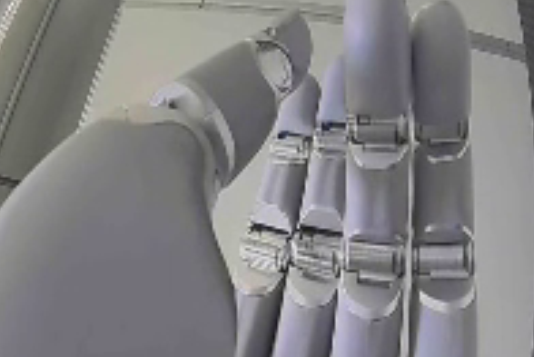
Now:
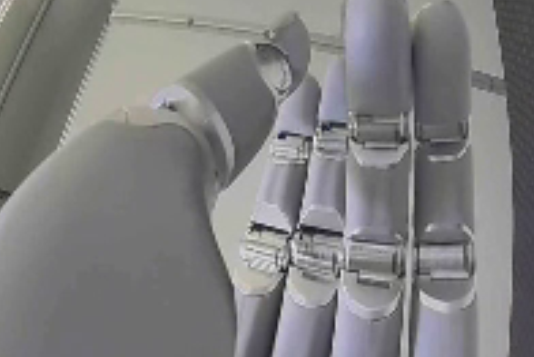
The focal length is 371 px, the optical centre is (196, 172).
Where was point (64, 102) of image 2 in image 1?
[80, 89]
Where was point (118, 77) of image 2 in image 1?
[134, 60]
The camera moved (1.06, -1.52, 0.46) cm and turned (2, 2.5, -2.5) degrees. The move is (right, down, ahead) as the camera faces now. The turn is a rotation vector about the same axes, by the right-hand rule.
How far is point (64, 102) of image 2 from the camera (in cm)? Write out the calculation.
In image 1: (80, 89)
Lens distortion: too large to triangulate
Depth by eye ≈ 154.9 cm
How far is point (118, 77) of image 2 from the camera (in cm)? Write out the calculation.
In image 1: (134, 60)
Lens distortion: too large to triangulate
Depth by eye ≈ 122.2 cm
